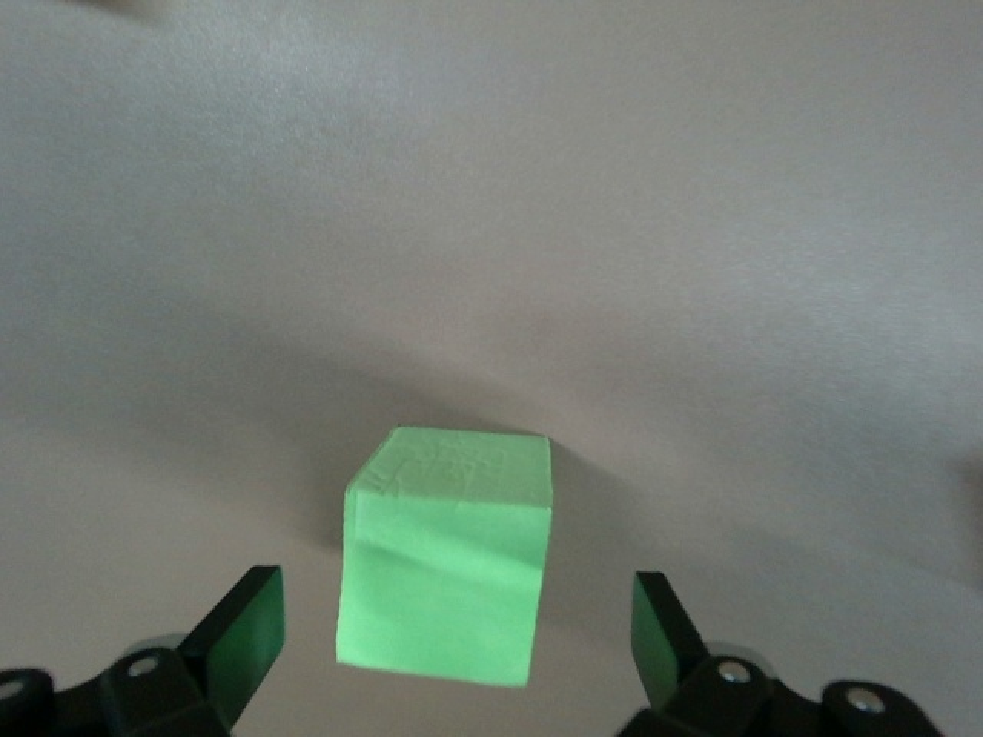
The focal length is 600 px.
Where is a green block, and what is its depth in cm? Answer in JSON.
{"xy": [449, 507], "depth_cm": 16.0}
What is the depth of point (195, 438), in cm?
22.9
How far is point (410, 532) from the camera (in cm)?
16.1
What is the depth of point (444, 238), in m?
0.206
